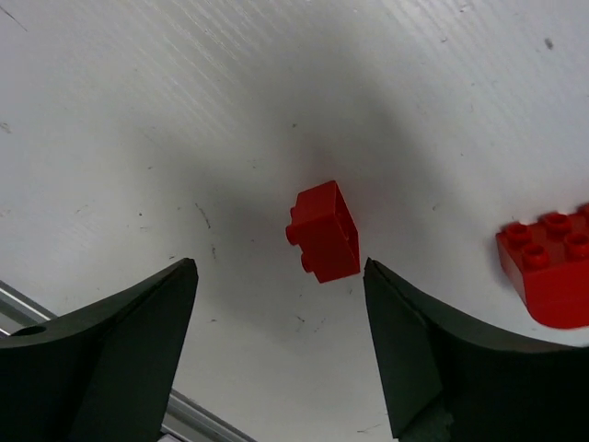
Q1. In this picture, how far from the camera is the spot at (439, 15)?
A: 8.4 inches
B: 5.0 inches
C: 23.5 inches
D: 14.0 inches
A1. B: 5.0 inches

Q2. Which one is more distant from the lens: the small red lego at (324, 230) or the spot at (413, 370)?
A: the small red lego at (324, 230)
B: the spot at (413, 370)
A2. A: the small red lego at (324, 230)

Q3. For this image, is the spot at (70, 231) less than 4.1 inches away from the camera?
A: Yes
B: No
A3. B: No

